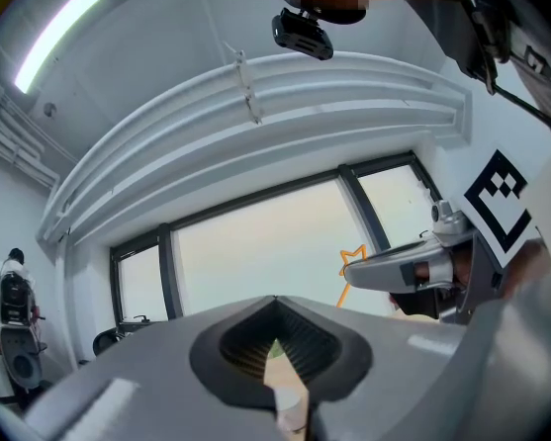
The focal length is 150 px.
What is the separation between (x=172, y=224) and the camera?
1124mm

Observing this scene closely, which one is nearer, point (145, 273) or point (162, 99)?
point (162, 99)

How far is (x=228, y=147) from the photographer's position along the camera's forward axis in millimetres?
909

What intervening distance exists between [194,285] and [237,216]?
64.6 centimetres

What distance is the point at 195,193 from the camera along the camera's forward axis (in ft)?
2.939

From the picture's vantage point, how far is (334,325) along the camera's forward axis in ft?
0.212

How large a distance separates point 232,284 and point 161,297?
64.7cm

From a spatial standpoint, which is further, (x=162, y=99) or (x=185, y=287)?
(x=185, y=287)

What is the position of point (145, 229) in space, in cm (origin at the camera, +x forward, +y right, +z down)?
(107.4, -115.2, 8.3)

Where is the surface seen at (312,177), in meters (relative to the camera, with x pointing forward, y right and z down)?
(1.122, 0.285, -0.335)

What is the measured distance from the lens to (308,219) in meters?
1.072

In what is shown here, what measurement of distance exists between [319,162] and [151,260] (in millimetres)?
1577

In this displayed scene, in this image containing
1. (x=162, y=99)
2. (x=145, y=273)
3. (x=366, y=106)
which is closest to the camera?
(x=162, y=99)

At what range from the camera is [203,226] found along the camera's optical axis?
1.144 meters

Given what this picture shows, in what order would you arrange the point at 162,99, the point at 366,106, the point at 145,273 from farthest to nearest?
the point at 145,273 > the point at 366,106 > the point at 162,99

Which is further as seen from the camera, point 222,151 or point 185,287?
point 185,287

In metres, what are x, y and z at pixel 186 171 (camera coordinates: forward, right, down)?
(0.938, -0.632, -0.350)

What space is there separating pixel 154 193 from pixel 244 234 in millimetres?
769

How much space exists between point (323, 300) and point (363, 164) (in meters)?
1.093

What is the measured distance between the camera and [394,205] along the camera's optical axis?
1.001 m

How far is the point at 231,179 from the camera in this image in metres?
0.897

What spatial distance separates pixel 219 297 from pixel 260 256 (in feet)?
1.423

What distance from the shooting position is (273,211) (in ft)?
3.666
